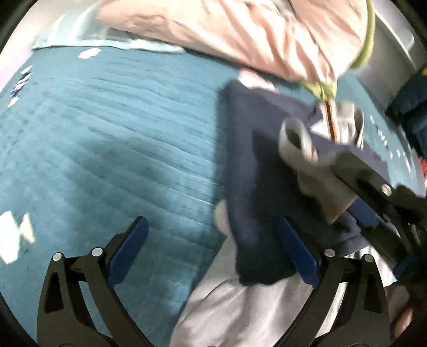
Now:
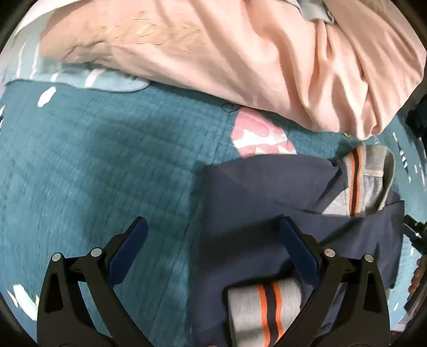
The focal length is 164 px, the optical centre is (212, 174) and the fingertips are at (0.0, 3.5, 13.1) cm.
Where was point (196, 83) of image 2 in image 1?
[220, 48]
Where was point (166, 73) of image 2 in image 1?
[203, 40]
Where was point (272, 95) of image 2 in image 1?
[263, 54]
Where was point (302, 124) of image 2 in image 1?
[282, 73]
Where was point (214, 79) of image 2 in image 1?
[231, 45]
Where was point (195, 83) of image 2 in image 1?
[220, 47]
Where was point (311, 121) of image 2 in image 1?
[287, 69]
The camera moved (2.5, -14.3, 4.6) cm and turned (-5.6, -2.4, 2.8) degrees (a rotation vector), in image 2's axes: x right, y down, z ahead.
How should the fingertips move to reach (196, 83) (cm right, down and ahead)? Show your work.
Match in image 1: (220, 48)
Lens distortion: too large to triangulate
Estimated depth ≈ 14.5 cm
Right of the camera ≈ -1.6 cm
Down from the camera ≈ -9.0 cm
From the fingertips = (right, down, depth) − fingertips = (-1.6, -9.0, 14.5) − (0.0, 3.5, 13.1) = (-1.6, -12.5, 1.4) cm
Between the fingers? no
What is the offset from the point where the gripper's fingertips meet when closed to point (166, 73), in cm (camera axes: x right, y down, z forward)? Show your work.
Match in image 1: (203, 40)
Lens distortion: too large to triangulate
Estimated depth ≈ 14.0 cm
Right of the camera ≈ -4.7 cm
Down from the camera ≈ -10.3 cm
From the fingertips = (right, down, depth) − fingertips = (-4.7, -10.3, 14.0) − (0.0, 3.5, 13.1) = (-4.7, -13.8, 0.9) cm
Between the fingers? no
